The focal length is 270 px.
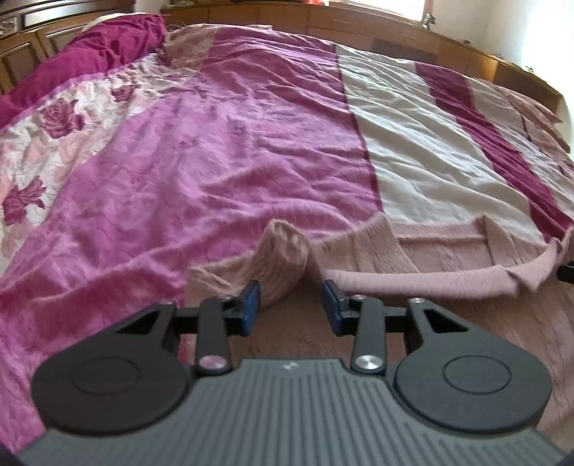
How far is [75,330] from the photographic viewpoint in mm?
151

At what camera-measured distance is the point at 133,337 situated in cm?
6.3

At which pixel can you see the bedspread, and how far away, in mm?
(215,161), 329 mm

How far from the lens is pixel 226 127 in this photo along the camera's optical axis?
406 millimetres

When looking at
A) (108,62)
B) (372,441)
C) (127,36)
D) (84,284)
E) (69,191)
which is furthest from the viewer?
(127,36)

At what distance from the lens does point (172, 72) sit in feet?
2.307

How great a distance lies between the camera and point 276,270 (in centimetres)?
16.9

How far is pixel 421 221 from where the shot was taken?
0.943 feet

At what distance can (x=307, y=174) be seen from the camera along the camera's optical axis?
0.333m

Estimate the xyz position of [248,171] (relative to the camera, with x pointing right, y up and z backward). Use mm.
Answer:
(-52, 60, -319)

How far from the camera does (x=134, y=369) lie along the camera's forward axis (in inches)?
1.98

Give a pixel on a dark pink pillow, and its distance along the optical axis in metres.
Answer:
(107, 47), 0.559 metres

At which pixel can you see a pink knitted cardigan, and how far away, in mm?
(448,258), 240 mm

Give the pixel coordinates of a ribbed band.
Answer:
[412,283]

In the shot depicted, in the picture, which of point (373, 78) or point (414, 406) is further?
point (373, 78)

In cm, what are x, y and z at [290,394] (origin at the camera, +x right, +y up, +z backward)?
(0.0, -3.8, -4.9)

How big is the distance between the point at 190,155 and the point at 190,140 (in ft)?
0.176

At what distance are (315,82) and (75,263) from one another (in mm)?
588

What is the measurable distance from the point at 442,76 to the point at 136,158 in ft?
3.081

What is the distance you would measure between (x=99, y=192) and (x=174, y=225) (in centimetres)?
13.6

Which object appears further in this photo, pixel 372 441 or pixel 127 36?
pixel 127 36
